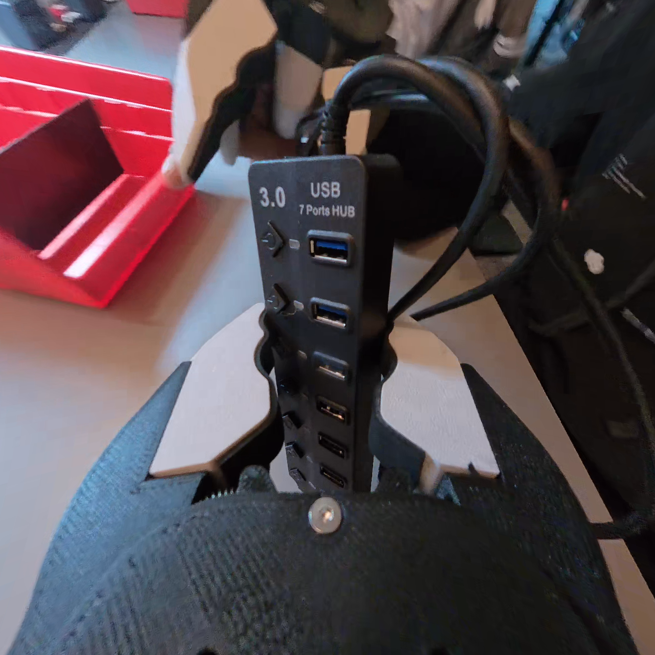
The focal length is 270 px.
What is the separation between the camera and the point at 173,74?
48.8 centimetres

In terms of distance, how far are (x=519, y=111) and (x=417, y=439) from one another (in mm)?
368

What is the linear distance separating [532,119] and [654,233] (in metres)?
0.164

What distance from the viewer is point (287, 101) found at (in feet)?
0.549

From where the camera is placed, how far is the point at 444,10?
2.058 feet

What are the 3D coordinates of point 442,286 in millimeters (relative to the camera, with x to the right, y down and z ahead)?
(122, -44, 292)

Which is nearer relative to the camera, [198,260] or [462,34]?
[198,260]

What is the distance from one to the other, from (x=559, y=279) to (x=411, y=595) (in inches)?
11.48

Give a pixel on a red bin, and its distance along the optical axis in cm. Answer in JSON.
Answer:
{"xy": [88, 177], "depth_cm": 29.4}

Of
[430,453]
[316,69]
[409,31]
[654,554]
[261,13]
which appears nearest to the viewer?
[430,453]

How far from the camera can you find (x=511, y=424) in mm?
72

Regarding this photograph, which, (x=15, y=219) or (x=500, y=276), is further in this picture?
(x=15, y=219)

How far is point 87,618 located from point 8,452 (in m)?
0.236

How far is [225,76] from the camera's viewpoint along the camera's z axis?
114 millimetres

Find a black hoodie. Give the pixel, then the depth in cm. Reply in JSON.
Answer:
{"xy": [602, 248], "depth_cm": 21.7}

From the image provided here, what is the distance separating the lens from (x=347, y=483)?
0.394ft

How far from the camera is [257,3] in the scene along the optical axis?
0.401 feet

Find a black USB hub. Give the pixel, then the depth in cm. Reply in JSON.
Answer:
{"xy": [319, 283], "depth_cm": 9.0}

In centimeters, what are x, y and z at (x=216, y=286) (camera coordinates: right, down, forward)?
(-10.8, -4.0, 26.9)

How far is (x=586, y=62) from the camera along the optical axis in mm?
236
